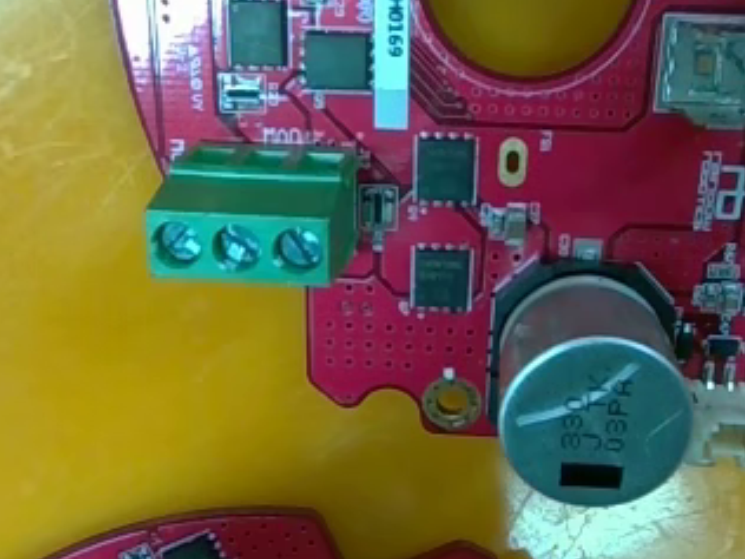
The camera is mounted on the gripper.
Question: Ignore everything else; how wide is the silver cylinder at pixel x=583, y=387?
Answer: 1.5 cm

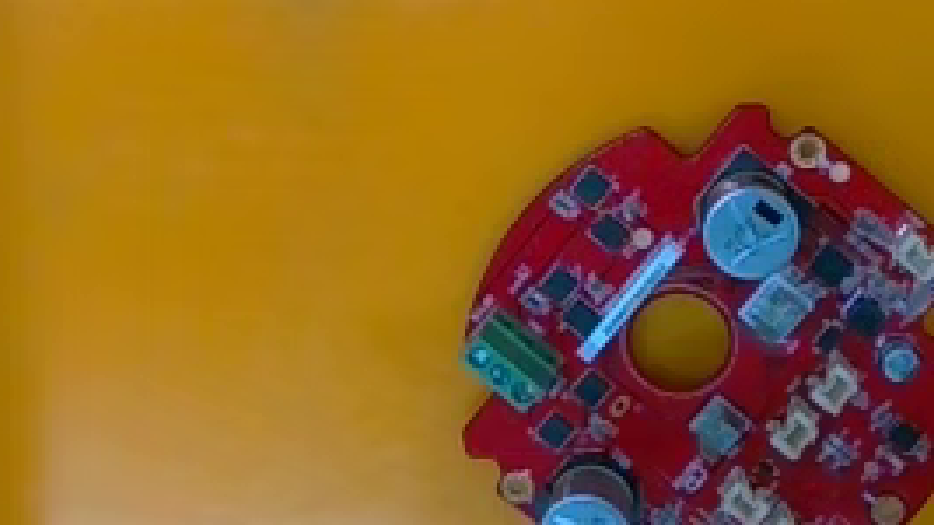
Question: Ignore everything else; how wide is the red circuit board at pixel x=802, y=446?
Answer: 9.0 cm

